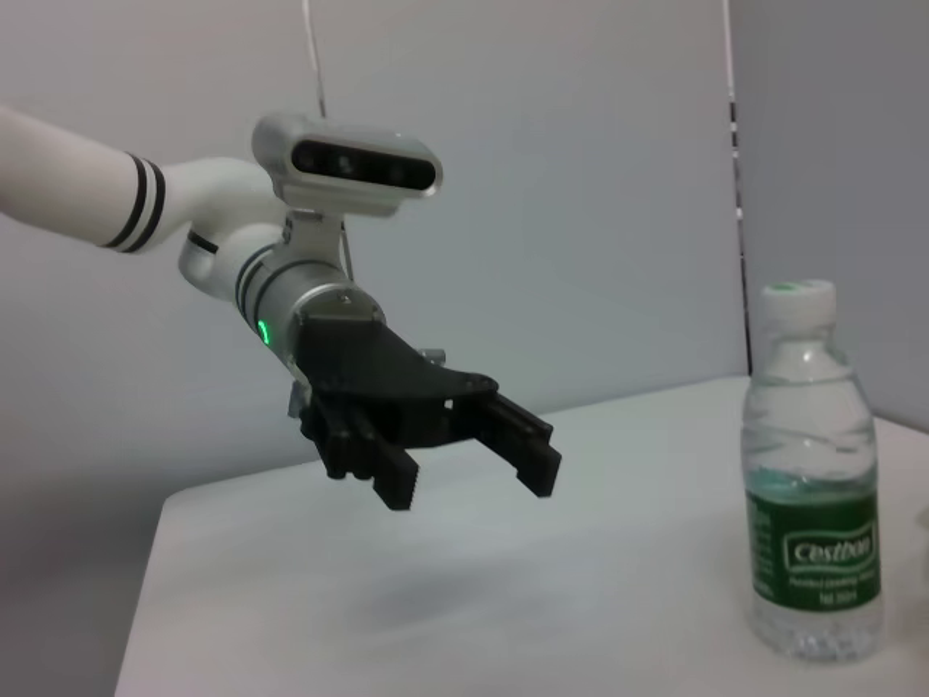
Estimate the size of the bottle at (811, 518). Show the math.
Real span ≈ 17.2 cm
Edge pixels: (801, 282), (818, 660)
Span in the image = sqrt((818 - 801)^2 + (660 - 282)^2) = 378 px
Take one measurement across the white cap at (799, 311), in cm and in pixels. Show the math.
Real span ≈ 2.2 cm
Edge pixels: (799, 282), (799, 331)
Span in the image = 331 - 282 = 49 px
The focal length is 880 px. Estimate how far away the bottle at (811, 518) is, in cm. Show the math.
Depth = focal length * real span / span in the image = 880 * 17.2 / 378 = 40.0 cm
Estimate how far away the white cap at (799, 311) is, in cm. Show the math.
Depth = focal length * real span / span in the image = 880 * 2.2 / 49 = 39.5 cm
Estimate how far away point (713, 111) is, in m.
0.876
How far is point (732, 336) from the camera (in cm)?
92.7
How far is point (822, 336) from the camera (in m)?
0.393
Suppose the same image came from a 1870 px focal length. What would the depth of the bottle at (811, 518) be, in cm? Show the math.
Depth = focal length * real span / span in the image = 1870 * 17.2 / 378 = 85.1 cm
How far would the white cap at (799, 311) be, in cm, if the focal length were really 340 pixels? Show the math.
Depth = focal length * real span / span in the image = 340 * 2.2 / 49 = 15.3 cm
